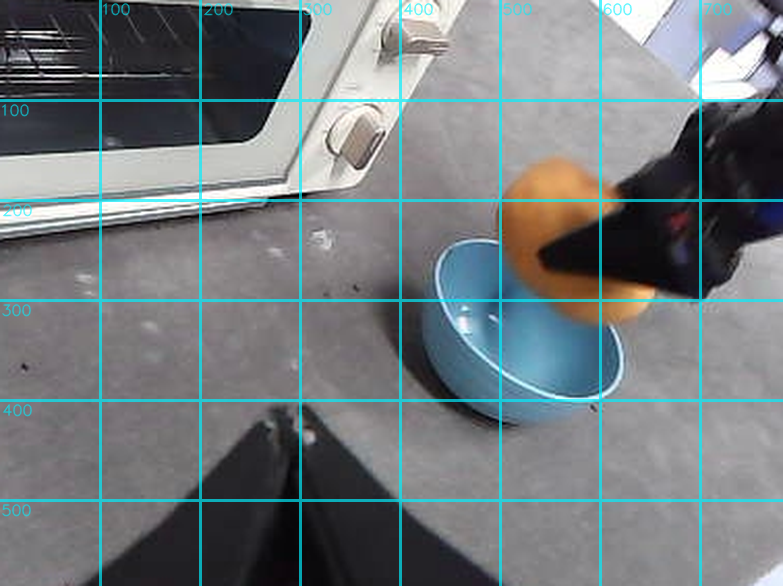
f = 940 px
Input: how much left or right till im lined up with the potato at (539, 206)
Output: 128 millimetres to the right.
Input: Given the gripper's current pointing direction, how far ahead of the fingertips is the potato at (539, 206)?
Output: 357 millimetres.
